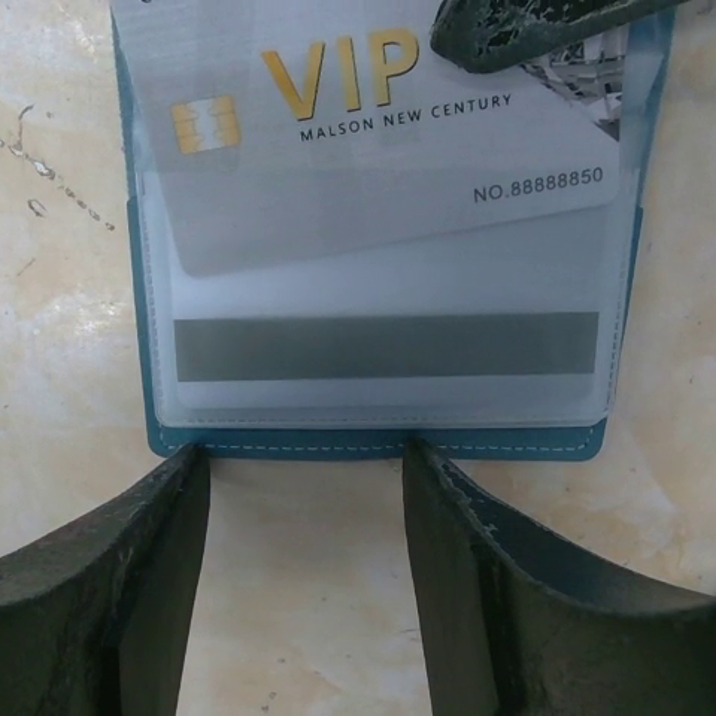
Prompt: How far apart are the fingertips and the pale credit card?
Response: Around 68 mm

